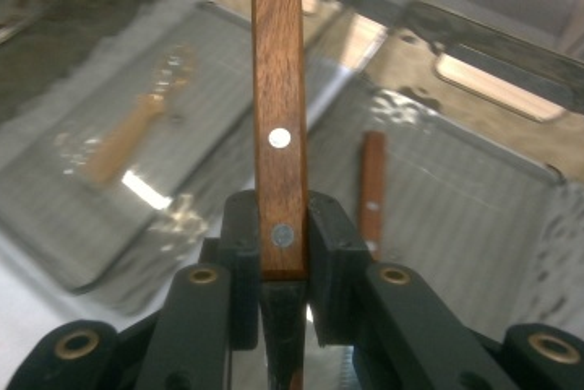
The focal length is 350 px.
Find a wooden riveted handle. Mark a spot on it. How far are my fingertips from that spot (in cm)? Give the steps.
Where the fingertips would meet: pixel (275, 215), depth ≈ 11.2 cm
Wooden riveted handle: pixel (106, 163), depth ≈ 24.3 cm
Ahead = object depth - fingertip depth = 24.3 - 11.2 = 13.1 cm
Right of the fingertips ≈ -10.7 cm
Down from the fingertips ≈ -2.8 cm
Total distance = √(ahead² + right² + down²) = √(13.1² + (-10.7)² + (-2.8)²) = 17.1 cm
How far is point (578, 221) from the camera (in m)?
0.21
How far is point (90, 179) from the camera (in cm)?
24.7
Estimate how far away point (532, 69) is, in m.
0.22
